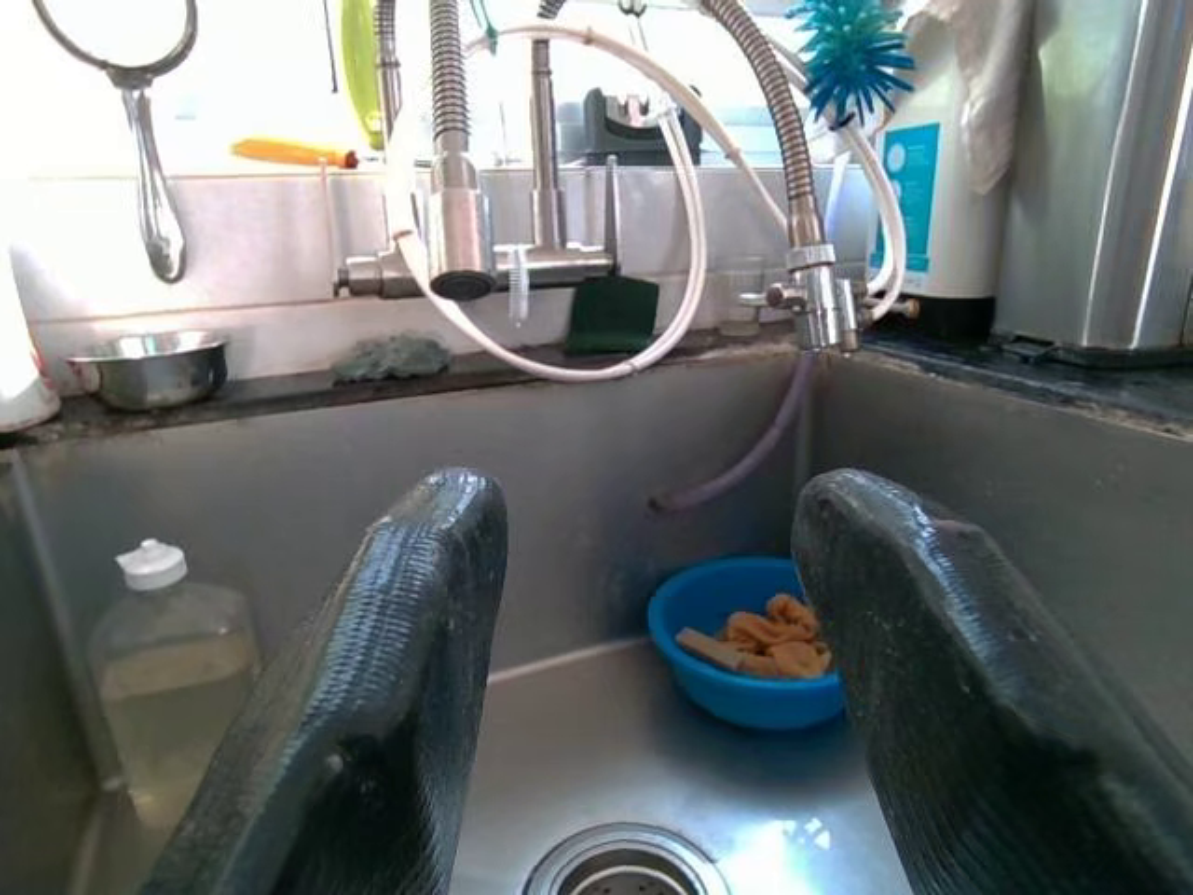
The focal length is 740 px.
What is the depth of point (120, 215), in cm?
43.3
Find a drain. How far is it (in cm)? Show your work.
Position in the image: (619, 858)
Edge pixels: (545, 859), (707, 859)
Size in pixels = 707 - 545 = 162 px
Actual size: about 8.8 cm
Depth = focal length * actual size / size in pixels = 740 * 8.8 / 162 = 40.2 cm
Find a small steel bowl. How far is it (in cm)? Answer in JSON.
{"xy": [155, 371], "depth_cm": 40.1}
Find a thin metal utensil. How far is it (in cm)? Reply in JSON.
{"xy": [163, 237], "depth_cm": 44.1}
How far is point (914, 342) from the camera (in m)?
0.521
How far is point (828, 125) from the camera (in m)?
0.417
